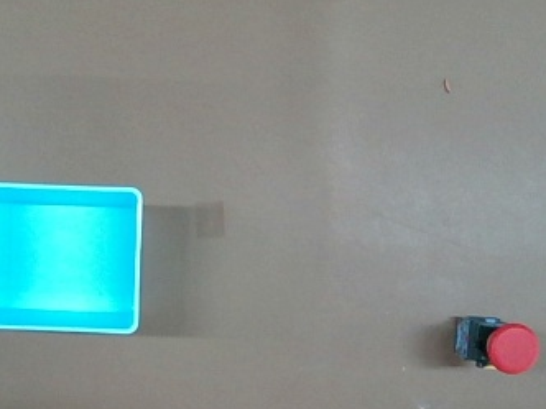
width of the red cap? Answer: 3.8 cm.
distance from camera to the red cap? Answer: 46.9 cm.
